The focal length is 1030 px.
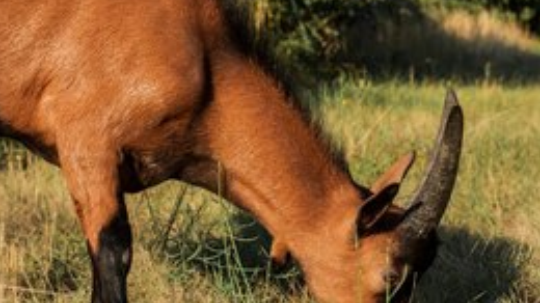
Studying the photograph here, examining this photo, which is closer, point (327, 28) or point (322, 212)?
point (322, 212)

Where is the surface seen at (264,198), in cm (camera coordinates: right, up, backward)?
(-2, -17, -387)

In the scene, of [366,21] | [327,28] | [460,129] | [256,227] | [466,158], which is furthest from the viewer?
[366,21]

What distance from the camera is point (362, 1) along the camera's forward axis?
60.2ft

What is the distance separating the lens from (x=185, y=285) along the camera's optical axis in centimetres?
475

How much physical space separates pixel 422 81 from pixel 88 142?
11.6 meters

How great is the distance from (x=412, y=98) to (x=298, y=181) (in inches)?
330

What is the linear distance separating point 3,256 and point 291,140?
182 cm

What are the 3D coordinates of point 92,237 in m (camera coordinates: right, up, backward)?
(-0.62, -0.30, -3.68)

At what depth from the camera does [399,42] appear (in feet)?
62.9

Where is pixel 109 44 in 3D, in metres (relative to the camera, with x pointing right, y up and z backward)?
(-0.56, 0.38, -3.61)

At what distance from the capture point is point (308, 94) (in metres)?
4.53

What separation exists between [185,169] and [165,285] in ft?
2.96

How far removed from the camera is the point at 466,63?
18971mm

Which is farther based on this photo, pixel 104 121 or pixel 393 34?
pixel 393 34

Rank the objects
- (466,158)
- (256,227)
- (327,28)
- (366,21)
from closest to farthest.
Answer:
(256,227), (466,158), (327,28), (366,21)

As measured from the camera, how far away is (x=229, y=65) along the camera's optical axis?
383 centimetres

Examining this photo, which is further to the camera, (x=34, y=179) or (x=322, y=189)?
(x=34, y=179)

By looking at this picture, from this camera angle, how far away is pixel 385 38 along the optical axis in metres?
19.1

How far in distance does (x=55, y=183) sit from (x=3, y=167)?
0.94 metres

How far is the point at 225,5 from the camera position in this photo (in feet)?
12.8

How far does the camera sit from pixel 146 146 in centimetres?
373

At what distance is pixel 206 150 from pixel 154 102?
33cm
